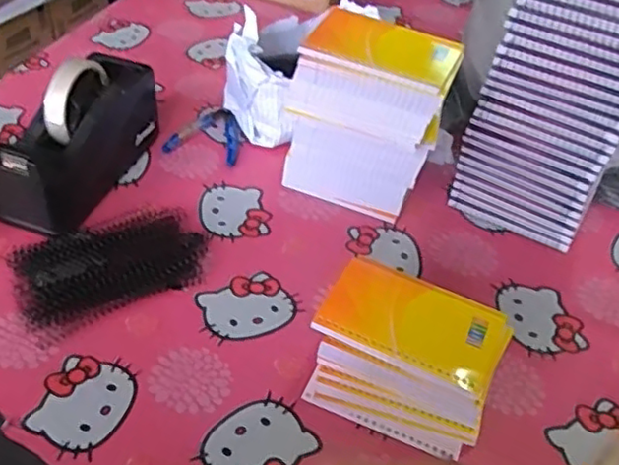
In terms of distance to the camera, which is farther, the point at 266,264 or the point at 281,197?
the point at 281,197

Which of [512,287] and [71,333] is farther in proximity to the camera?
[512,287]

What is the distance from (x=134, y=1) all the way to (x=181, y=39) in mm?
146

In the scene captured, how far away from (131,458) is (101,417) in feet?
0.148

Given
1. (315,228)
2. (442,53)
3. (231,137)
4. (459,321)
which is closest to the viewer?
(459,321)

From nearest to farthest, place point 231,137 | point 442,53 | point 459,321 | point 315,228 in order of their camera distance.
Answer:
point 459,321
point 442,53
point 315,228
point 231,137

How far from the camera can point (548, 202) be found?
2.166 feet

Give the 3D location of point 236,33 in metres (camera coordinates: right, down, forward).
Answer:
(-0.082, -0.223, 0.731)

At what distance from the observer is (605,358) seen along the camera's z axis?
0.585 metres

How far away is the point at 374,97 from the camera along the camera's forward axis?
1.912 ft

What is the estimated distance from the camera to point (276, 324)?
0.582m

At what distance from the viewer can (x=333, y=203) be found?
28.05 inches

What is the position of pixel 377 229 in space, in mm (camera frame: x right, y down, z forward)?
(71, -3, 684)

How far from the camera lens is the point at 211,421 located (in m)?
0.505

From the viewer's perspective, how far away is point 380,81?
56.8 cm

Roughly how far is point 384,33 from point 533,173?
8.06 inches

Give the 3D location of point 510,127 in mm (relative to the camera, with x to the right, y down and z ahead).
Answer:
(197, -103, 646)

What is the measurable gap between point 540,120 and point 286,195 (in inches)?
10.59

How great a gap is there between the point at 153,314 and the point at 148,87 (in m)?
0.277

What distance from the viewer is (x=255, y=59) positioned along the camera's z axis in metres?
0.705

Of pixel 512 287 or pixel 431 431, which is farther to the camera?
pixel 512 287

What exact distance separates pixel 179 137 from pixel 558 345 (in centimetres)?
46.7

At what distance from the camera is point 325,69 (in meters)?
0.583
